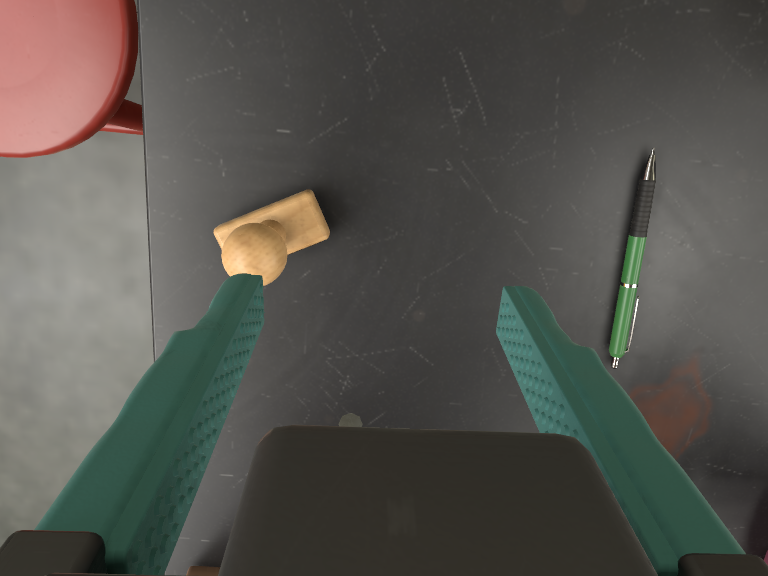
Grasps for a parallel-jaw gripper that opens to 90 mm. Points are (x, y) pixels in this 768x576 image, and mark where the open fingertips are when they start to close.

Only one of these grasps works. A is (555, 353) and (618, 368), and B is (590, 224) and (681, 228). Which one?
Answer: B

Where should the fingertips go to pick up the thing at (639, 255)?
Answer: [[604, 263], [653, 264]]

